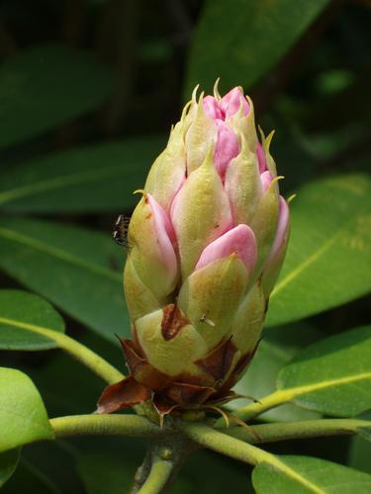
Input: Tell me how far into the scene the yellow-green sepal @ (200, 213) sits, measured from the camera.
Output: 25.4 centimetres
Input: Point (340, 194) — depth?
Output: 39.2 centimetres
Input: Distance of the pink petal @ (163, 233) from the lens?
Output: 25.8 centimetres
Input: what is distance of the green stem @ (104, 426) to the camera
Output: 26.4 centimetres
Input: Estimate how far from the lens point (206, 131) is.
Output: 26.1 centimetres
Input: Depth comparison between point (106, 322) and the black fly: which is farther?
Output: point (106, 322)
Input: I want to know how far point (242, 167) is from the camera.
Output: 25.7 centimetres
